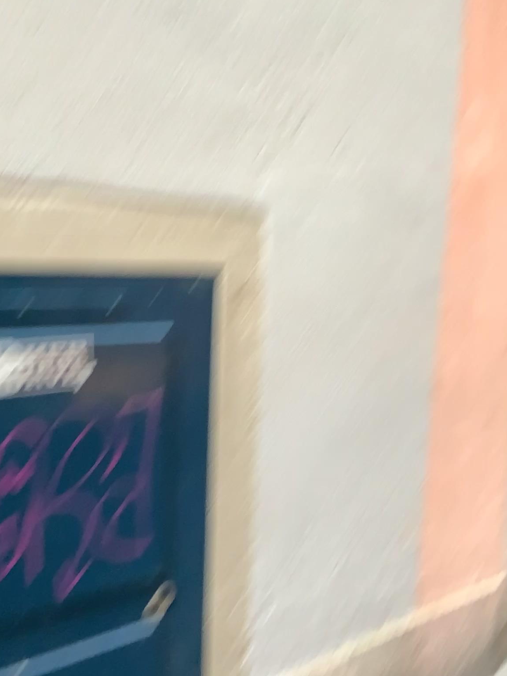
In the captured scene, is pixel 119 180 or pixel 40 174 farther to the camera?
pixel 119 180

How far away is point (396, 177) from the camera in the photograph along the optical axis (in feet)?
5.44

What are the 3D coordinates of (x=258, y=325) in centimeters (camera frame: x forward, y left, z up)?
(144, -1, 2)

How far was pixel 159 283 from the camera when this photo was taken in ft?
4.24

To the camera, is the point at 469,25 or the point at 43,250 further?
the point at 469,25

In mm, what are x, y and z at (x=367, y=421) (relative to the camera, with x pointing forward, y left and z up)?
(1698, -275, -202)

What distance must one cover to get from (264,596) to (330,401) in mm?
458

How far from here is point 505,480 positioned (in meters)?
2.16

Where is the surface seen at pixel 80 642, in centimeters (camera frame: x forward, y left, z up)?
(127, 31, -55)

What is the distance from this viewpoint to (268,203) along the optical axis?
1.42m

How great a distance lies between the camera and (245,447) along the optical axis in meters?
1.46

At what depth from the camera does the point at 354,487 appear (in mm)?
1700

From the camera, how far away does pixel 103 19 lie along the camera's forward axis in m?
1.16

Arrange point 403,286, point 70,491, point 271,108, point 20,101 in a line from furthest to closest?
1. point 403,286
2. point 271,108
3. point 70,491
4. point 20,101

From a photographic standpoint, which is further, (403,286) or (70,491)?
(403,286)

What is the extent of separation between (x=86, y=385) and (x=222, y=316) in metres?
0.31

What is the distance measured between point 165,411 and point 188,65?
24.7 inches

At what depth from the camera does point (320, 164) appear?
1500mm

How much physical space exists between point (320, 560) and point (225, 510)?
0.34 m

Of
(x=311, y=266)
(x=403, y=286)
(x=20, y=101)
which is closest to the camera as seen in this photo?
(x=20, y=101)

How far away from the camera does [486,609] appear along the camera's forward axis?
7.12 ft

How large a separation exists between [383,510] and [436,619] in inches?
18.5

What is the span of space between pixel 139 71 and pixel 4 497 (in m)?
0.74
